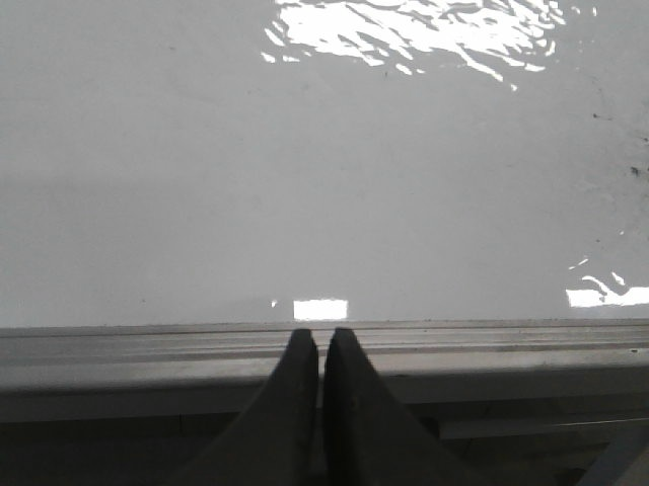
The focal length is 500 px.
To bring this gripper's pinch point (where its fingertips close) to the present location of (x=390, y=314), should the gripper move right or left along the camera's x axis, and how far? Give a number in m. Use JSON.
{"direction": "right", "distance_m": 0.024}

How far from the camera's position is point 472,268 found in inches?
7.43

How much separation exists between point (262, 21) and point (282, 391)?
0.142 metres

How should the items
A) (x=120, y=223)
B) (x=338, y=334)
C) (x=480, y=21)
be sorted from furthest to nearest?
(x=480, y=21)
(x=120, y=223)
(x=338, y=334)

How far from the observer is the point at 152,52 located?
17.4cm

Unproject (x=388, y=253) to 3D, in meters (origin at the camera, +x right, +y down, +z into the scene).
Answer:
(0.023, 0.011, 0.183)

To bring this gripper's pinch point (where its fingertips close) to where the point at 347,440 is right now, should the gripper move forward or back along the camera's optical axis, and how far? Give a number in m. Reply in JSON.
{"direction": "back", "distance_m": 0.037}

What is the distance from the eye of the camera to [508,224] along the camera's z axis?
193mm

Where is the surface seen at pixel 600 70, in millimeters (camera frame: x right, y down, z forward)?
(112, -62, 206)

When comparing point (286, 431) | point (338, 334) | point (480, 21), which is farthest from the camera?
point (480, 21)

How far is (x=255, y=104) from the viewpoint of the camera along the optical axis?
0.179 metres

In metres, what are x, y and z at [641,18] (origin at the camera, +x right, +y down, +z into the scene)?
(0.132, -0.086, 0.211)

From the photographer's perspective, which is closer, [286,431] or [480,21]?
[286,431]

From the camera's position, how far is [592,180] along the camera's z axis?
0.201m

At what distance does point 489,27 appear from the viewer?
7.80 inches

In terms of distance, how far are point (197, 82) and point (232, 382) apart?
103mm

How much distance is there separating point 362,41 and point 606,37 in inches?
4.08

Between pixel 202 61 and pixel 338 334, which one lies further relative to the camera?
pixel 202 61

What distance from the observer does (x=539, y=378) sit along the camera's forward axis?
18.6cm

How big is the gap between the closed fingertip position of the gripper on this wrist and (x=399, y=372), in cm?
6.6

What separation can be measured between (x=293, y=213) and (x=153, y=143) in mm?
53

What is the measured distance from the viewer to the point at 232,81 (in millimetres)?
178

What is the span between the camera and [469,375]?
180 mm

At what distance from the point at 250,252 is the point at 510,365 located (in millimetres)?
102

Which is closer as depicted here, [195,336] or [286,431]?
[286,431]

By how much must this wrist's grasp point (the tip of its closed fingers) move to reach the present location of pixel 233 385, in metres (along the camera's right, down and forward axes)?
(-0.030, 0.021, 0.049)
